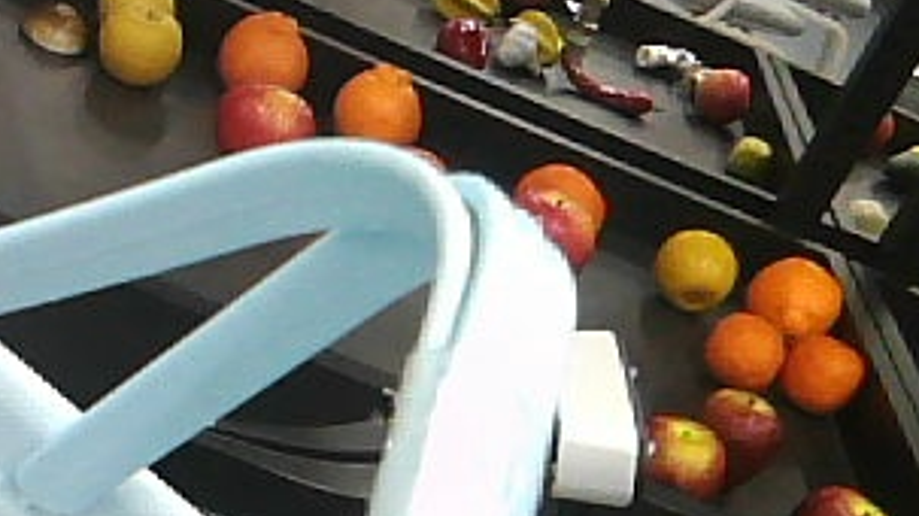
[request] If the lemon seen at (699,271) marks the destination, how far should the orange seen at (799,295) travel left/right, up/down and forward/back as the camera sees it? [inches] Positive means right and down and forward. Return JSON.
[reply] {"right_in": -4.1, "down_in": -0.9, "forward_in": -0.6}
[request] Given a 1.4 inches finger opening, is the lemon too wide? Return JSON.
[reply] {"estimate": true}
